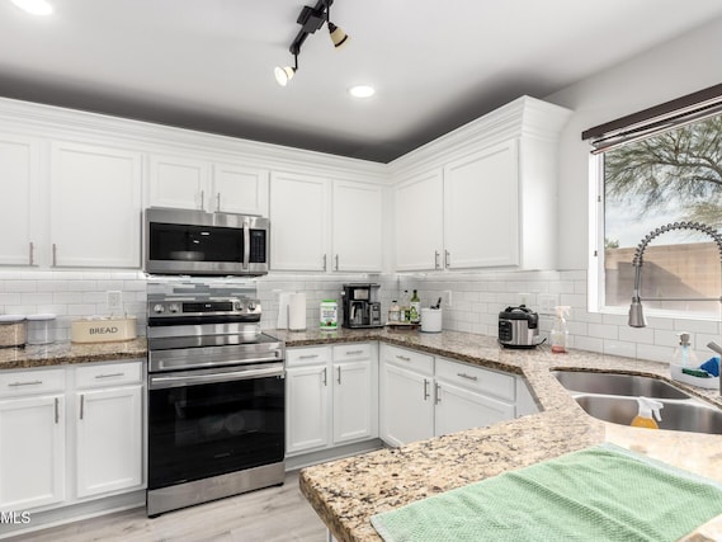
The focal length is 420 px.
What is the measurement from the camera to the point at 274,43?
207 centimetres

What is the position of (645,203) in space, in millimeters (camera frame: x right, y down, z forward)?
(1510, -358, 2298)

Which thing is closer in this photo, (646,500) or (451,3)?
(646,500)

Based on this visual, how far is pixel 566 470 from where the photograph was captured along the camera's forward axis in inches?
34.0

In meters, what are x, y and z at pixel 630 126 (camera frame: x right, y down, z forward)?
(1.38, -0.74, 2.21)

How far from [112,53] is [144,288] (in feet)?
4.84

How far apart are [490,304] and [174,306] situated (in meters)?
2.20

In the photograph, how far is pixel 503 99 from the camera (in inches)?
108

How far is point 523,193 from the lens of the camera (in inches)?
96.1

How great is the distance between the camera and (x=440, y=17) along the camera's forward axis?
189 centimetres

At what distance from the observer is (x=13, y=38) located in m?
1.97

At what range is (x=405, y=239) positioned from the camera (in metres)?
3.40

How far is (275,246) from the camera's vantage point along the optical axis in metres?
3.09

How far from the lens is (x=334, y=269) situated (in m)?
3.33

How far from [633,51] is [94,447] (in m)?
3.49

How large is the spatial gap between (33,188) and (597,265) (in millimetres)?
3290

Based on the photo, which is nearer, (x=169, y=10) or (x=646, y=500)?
(x=646, y=500)

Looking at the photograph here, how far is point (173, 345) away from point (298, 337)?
2.66 ft

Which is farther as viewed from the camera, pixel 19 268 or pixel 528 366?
pixel 19 268

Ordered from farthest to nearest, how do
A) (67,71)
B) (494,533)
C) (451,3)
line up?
1. (67,71)
2. (451,3)
3. (494,533)

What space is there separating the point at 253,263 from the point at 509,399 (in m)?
1.80

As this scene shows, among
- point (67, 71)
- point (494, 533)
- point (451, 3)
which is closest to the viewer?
point (494, 533)

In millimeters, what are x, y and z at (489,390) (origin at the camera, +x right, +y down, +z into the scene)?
(655, 612, 2187)
